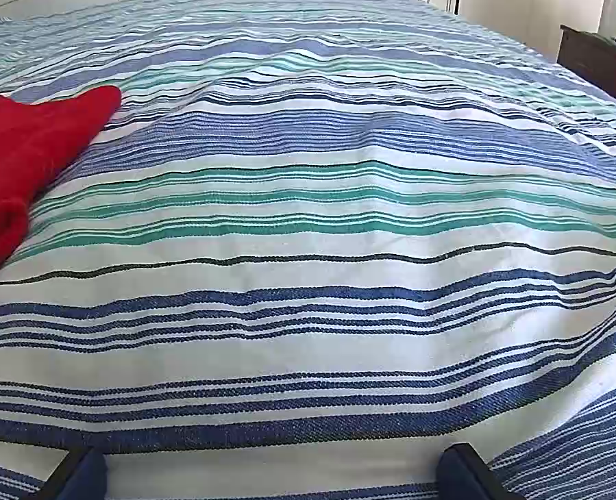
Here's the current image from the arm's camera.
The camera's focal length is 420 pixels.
The depth of the spot at pixel (431, 220) is 16.0 cm.
Measured from the camera, the spot at pixel (609, 174) is 23.0 cm away.
Comparing how far the spot at pixel (399, 213) and the spot at pixel (216, 316) are from the camera, the nearer is the spot at pixel (216, 316).
When the spot at pixel (227, 404) and the spot at pixel (441, 18) are compared by camera distance, the farther is the spot at pixel (441, 18).
In the real scene, the spot at pixel (227, 404) and the spot at pixel (577, 359) are separated by 10.5 cm, point to point.
